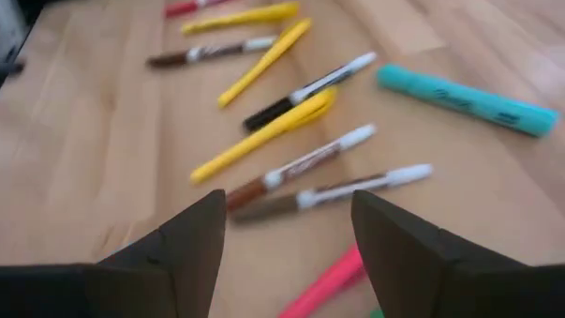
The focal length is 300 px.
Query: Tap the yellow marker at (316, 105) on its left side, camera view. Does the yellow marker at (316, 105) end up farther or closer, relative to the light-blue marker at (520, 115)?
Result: closer
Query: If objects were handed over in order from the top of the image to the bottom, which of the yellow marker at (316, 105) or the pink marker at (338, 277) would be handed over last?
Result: the pink marker
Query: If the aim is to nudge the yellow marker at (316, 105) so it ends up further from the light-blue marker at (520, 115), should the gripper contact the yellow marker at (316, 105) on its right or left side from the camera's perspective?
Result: right
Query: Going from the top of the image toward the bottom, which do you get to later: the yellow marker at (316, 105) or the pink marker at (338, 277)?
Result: the pink marker
